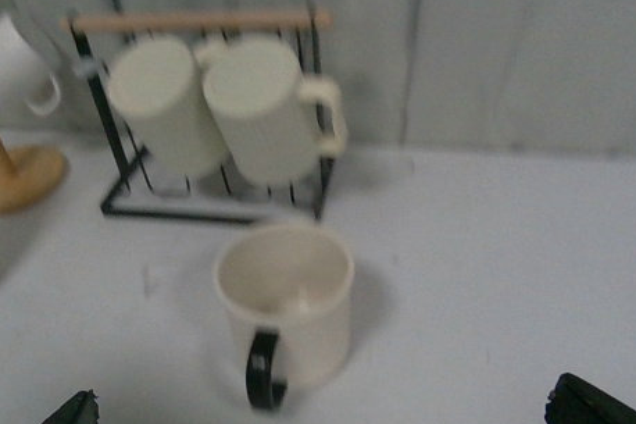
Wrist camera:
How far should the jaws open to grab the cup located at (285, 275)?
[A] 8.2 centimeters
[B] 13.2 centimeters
[A]
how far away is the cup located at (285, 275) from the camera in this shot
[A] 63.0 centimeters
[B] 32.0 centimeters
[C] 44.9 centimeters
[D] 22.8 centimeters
[C]
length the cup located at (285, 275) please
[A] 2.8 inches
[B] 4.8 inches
[B]
